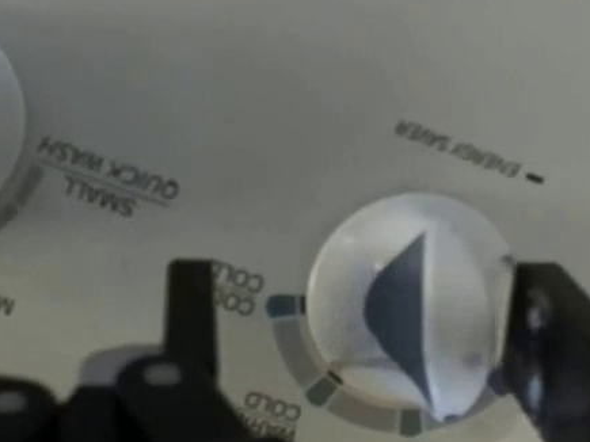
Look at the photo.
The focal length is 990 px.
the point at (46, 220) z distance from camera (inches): 7
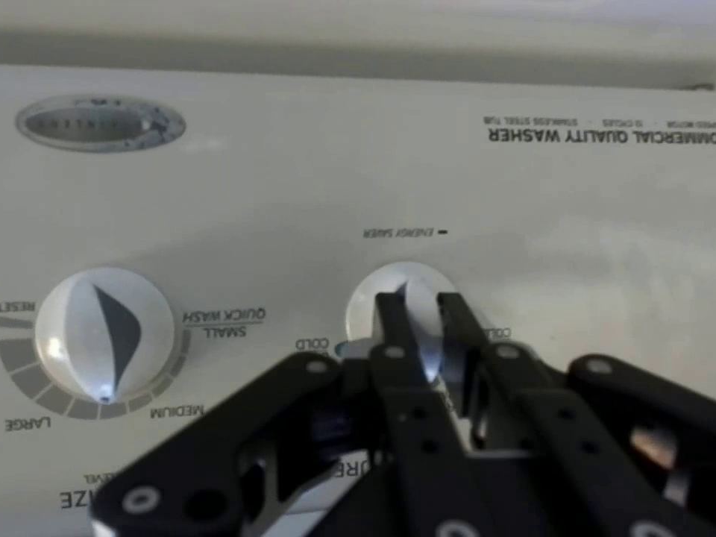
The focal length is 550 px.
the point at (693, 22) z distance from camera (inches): 9
